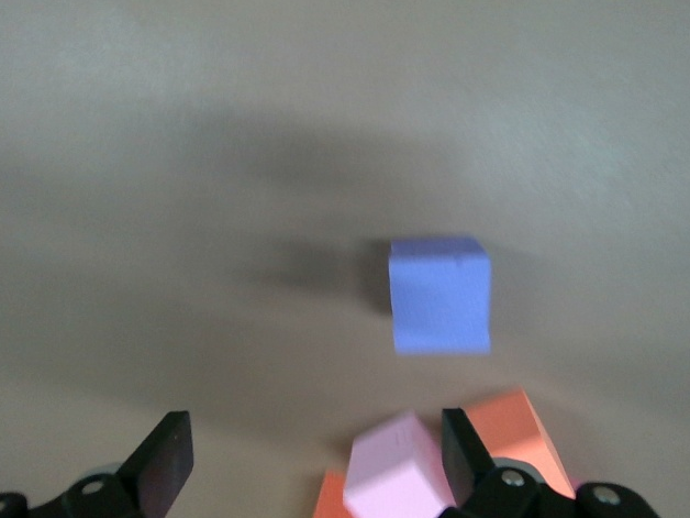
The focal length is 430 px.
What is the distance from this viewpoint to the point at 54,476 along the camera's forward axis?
43.2 cm

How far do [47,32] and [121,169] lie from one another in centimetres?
11.1

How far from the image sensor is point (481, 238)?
295mm

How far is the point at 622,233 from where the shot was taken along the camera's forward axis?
27.9 cm

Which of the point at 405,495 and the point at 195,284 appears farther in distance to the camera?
the point at 195,284

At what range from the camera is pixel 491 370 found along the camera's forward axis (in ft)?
1.047

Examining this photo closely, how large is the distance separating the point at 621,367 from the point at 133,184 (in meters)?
0.391

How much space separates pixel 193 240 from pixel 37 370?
8.64 inches

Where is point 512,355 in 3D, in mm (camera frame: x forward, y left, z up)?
(313, -124, -72)

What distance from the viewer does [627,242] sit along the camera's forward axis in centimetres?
28.0

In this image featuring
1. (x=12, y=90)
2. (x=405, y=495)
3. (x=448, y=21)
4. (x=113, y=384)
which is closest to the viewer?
(x=448, y=21)

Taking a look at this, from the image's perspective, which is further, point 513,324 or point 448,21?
point 513,324

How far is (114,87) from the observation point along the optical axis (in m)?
0.318

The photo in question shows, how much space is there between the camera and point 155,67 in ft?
1.012

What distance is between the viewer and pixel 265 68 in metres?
0.294

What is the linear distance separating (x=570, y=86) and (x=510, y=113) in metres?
0.038

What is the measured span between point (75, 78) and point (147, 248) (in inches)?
5.43

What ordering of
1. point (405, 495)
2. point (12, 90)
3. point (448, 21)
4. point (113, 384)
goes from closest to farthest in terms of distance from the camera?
1. point (448, 21)
2. point (405, 495)
3. point (12, 90)
4. point (113, 384)

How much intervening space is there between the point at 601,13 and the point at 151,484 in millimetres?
324

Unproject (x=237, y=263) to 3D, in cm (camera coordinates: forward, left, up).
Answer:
(33.5, 8.4, -0.4)

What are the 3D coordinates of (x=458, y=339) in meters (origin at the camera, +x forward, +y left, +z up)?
(0.253, -0.068, -0.048)

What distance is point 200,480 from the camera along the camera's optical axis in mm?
398

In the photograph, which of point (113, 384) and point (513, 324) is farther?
point (113, 384)
